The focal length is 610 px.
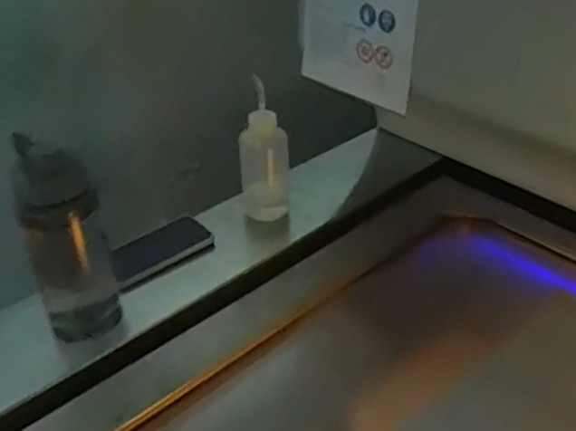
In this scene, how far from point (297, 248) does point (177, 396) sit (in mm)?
275

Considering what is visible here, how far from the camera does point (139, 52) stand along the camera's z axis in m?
1.382

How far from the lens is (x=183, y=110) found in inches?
59.94

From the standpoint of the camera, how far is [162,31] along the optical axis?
138.7cm

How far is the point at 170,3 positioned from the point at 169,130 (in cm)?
30.3

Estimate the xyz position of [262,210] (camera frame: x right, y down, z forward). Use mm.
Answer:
(-38, -7, 910)

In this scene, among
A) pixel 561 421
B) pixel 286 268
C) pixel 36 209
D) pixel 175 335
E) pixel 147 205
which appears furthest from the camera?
pixel 147 205

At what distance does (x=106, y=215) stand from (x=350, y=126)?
77.7 centimetres

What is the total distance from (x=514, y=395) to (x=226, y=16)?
114.1cm

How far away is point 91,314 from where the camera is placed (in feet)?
2.516

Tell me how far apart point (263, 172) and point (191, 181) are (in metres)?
0.787

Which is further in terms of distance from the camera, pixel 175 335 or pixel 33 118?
pixel 33 118

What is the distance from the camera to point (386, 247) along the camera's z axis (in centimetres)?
92.1

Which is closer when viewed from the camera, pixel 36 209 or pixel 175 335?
pixel 36 209

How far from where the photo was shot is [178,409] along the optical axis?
0.708 metres

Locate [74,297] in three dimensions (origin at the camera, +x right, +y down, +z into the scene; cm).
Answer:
(-26.5, 10.2, 75.9)

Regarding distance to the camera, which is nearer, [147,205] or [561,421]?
[561,421]

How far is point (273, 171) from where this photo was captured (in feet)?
2.893

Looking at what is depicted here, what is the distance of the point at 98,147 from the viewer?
1.450 meters

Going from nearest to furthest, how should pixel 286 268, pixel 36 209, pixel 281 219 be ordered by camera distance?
pixel 36 209 → pixel 286 268 → pixel 281 219

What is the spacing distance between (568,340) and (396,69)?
42.0 centimetres

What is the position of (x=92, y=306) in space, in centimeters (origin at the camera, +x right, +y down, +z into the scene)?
(-24.6, 11.5, 76.8)

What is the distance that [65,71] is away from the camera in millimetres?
1343
